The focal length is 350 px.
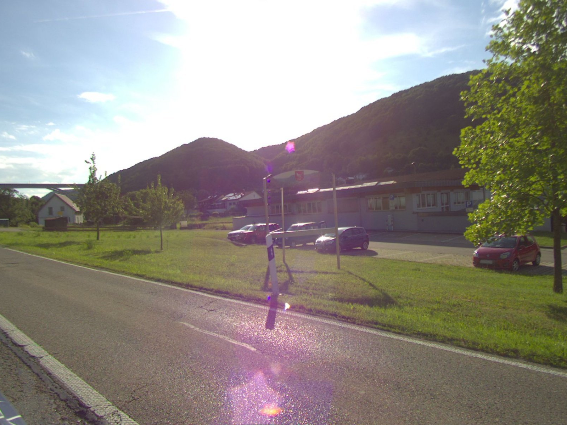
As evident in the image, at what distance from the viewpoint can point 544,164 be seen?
316 inches

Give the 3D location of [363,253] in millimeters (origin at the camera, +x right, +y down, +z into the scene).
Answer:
(5218, 2617, 23520)

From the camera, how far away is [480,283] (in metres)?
11.2

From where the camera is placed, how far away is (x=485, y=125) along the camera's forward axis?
8.81 meters

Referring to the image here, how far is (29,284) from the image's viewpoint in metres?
7.64

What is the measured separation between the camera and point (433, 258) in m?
20.4

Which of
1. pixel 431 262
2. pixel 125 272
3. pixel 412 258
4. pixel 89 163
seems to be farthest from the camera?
pixel 89 163

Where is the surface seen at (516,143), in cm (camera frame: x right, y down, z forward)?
(564, -162, 888)

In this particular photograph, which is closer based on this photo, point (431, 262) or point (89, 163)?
point (431, 262)

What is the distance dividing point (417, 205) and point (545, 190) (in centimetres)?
2702

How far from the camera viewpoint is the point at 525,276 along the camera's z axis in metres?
14.0

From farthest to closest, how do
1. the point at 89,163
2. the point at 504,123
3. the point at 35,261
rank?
1. the point at 89,163
2. the point at 35,261
3. the point at 504,123

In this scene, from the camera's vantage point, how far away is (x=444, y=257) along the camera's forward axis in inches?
803

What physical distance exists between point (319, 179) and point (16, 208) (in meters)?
85.9

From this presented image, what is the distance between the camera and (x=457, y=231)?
3323 centimetres

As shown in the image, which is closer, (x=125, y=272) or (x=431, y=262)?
(x=125, y=272)

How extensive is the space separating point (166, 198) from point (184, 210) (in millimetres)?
1395

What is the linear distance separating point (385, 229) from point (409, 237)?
5.83 metres

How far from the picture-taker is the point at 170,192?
2205 cm

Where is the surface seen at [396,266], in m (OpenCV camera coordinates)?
(4.90, 2.28, 15.64)

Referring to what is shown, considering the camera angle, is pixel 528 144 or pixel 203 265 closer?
pixel 528 144

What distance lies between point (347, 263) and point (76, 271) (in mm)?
11395

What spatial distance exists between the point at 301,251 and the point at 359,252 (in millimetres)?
3921
